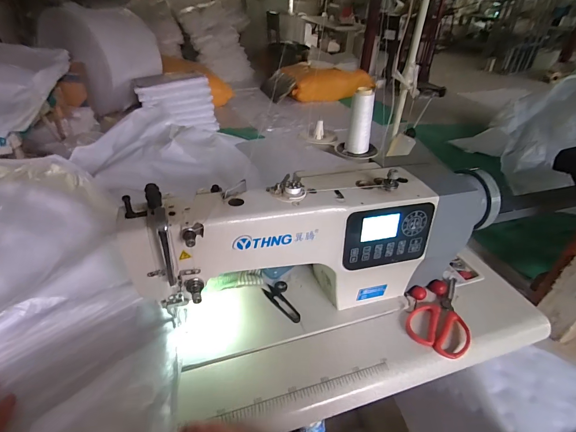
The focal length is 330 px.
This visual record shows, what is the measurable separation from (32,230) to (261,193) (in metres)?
0.44

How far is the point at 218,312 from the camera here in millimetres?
586

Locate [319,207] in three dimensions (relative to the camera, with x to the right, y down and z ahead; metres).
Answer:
(0.044, -0.012, 0.465)

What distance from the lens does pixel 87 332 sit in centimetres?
54.4

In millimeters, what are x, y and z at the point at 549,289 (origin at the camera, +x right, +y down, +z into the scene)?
(1154, 324, 1452)

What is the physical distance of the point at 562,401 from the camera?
714 millimetres

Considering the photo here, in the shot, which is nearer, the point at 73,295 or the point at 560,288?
the point at 73,295

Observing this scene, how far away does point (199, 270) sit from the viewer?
1.488 ft

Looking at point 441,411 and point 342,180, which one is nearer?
point 342,180

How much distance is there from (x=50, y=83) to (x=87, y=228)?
7.015ft

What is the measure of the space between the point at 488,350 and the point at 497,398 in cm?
26.0

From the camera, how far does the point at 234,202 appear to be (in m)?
0.46

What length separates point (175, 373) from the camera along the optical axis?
0.47m

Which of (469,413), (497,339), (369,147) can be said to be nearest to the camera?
(497,339)

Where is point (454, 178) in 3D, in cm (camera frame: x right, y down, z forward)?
(29.4, -6.7, 58.1)

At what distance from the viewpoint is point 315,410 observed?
0.47m

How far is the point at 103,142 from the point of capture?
4.509 ft

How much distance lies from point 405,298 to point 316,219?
0.29 meters

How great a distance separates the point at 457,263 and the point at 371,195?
370 millimetres

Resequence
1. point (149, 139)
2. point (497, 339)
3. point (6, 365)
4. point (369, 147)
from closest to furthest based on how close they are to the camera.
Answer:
point (6, 365), point (497, 339), point (369, 147), point (149, 139)

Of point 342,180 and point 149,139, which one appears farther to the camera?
point 149,139

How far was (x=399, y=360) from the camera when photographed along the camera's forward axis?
0.53 m

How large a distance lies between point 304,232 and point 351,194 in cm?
9.4
